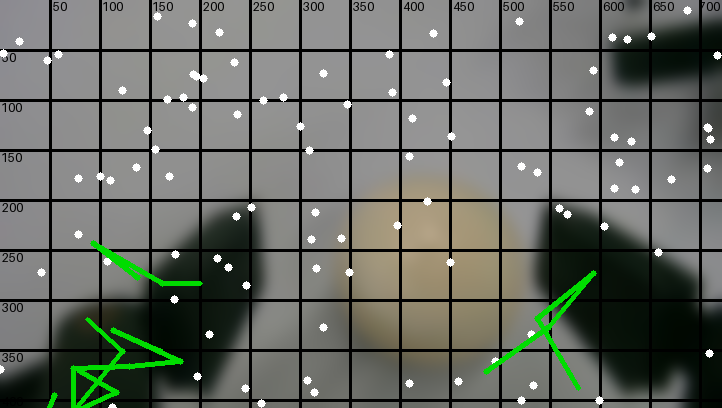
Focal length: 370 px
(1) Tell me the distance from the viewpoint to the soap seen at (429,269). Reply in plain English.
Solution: It's roughly 5 inches from the lens.
